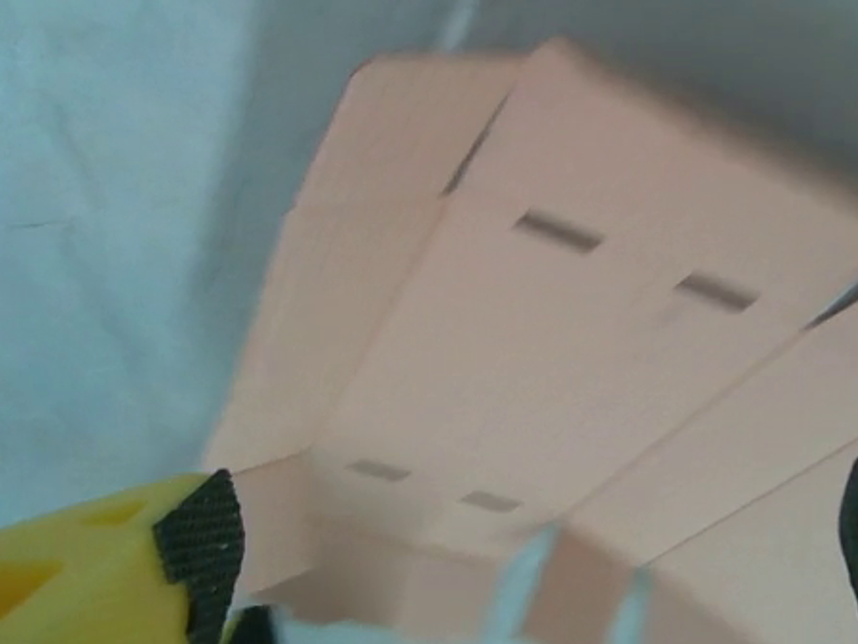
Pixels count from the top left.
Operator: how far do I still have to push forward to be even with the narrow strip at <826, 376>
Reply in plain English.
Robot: For the fingertips to be even with the narrow strip at <826, 376>, the arm must advance 101 millimeters.
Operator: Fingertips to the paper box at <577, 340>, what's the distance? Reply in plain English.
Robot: Distance from the fingertips to the paper box at <577, 340>: 137 millimeters.
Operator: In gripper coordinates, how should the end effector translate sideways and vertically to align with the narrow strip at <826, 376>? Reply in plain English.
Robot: The sideways and vertical offset from the gripper's axis to the narrow strip at <826, 376> is 81 millimeters to the right and 58 millimeters down.
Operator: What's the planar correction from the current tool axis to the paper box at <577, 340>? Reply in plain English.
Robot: To center the paper box at <577, 340> on the tool axis, the gripper moves 12 millimeters to the right and 60 millimeters down.
